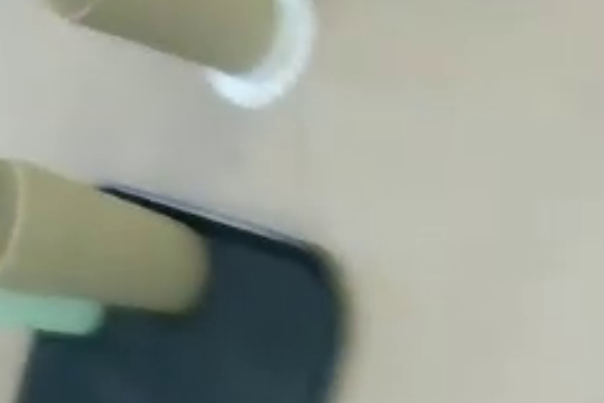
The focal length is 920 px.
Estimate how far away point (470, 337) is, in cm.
47.7
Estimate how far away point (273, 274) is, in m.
0.595
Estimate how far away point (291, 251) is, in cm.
57.2
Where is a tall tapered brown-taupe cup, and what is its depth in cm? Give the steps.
Position in the image: (44, 230)
Edges: (77, 296), (94, 190)
Size in pixels = sqrt((94 - 77)^2 + (296 - 190)^2) = 107 px
Real size: about 6.9 cm
Depth = focal length * real size / size in pixels = 920 * 6.9 / 107 = 59.3 cm
